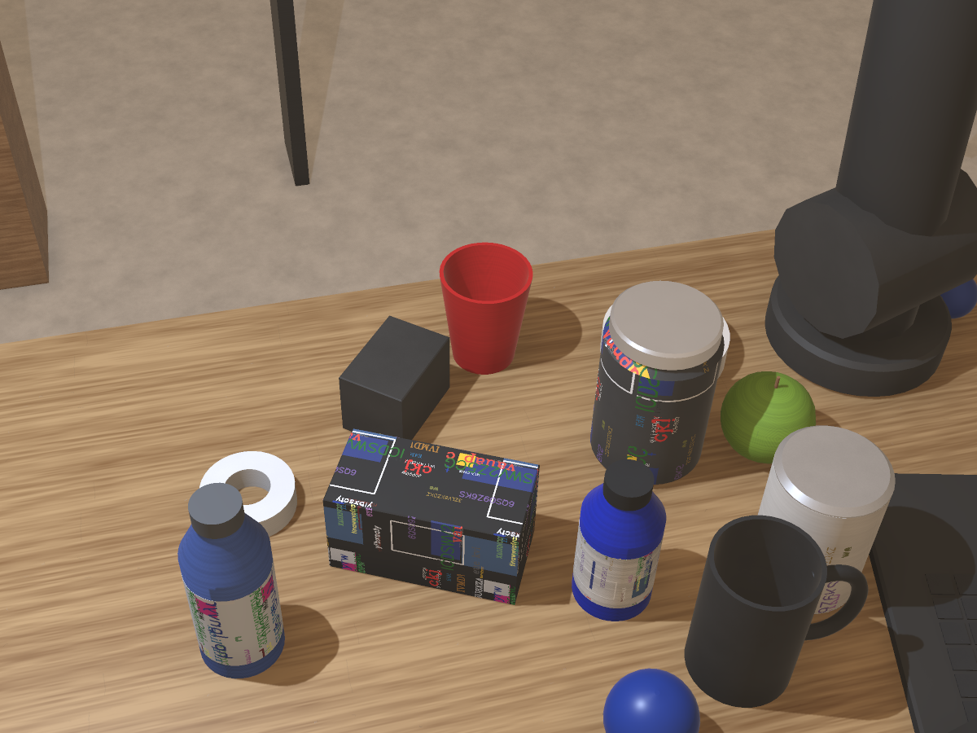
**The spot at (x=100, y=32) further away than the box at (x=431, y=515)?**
Yes.

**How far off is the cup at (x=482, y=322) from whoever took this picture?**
93.8 centimeters.

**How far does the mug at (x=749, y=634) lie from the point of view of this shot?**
73.5 centimeters.

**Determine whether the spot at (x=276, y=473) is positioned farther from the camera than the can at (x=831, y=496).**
Yes.

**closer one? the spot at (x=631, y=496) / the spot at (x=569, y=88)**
The spot at (x=631, y=496).

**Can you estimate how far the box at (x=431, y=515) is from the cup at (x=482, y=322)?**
19.0 centimeters.

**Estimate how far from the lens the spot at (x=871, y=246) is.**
89.0 centimeters.

